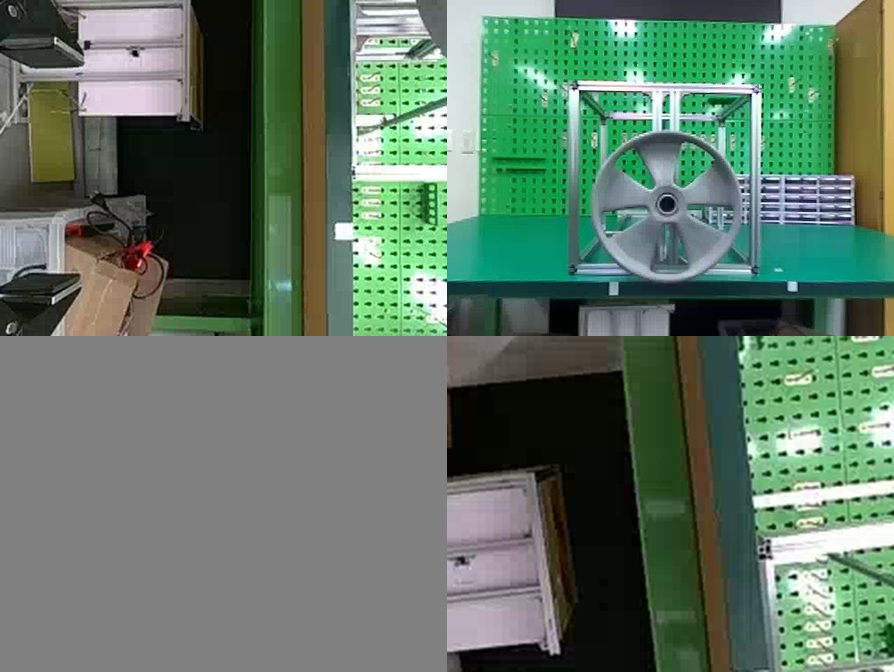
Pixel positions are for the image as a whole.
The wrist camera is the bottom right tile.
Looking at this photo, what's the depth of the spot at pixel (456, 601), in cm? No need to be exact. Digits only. 84
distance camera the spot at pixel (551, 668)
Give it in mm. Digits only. 1265
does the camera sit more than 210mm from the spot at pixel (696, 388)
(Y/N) Y
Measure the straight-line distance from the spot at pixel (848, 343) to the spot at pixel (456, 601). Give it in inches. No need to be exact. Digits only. 47
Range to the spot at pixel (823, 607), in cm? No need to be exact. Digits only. 129
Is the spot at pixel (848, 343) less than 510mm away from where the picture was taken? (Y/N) N
